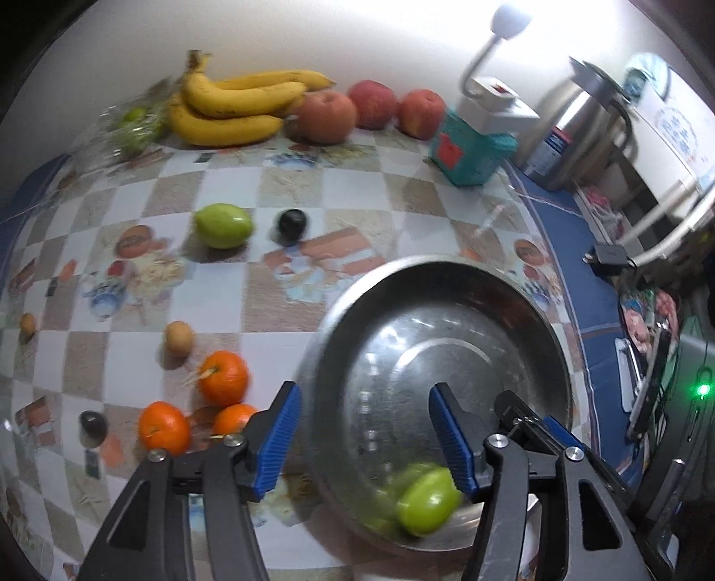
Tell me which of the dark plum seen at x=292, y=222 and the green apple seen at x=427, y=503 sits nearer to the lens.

Of the dark plum seen at x=292, y=222 and the green apple seen at x=427, y=503, the lower depth value goes to the green apple.

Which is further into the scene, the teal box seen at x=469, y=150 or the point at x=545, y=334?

Comparing the teal box seen at x=469, y=150 with the point at x=545, y=334, the object at greater depth is the teal box seen at x=469, y=150.

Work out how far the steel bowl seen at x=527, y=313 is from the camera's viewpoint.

The picture puts the steel bowl seen at x=527, y=313 at a depth of 223 mm.

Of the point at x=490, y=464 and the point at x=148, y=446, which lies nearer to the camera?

Between the point at x=148, y=446 and the point at x=490, y=464, the nearer to the camera turns out to be the point at x=490, y=464.

